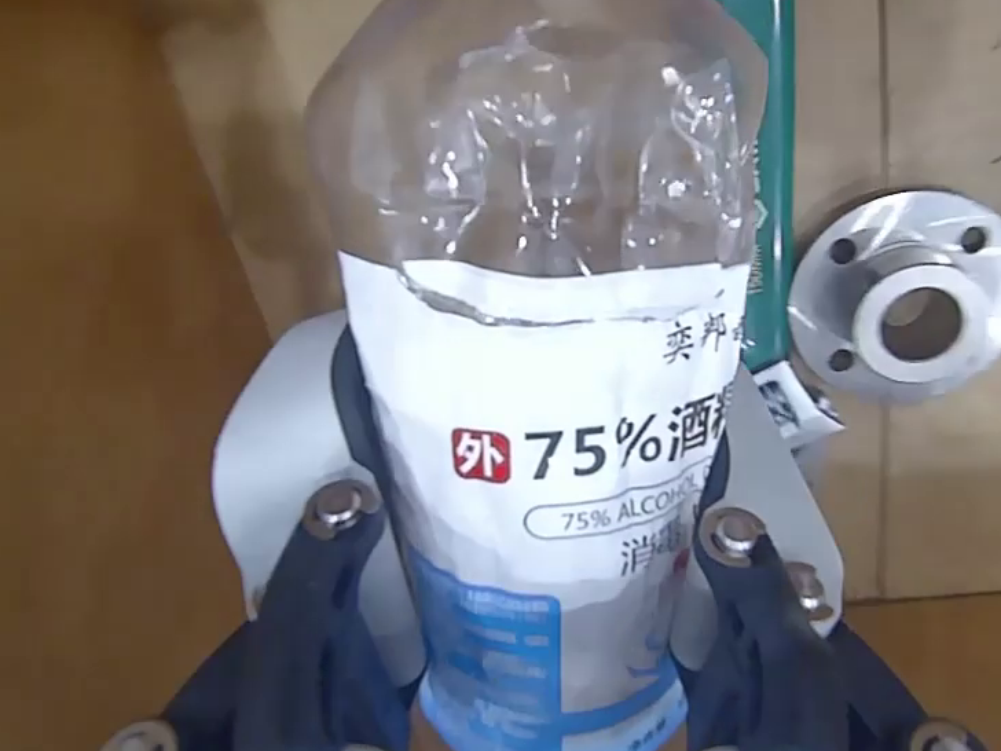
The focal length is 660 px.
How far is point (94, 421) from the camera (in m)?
0.16
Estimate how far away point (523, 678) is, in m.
0.10
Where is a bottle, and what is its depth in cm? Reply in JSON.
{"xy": [531, 145], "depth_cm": 7.2}
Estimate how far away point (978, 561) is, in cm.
20.2
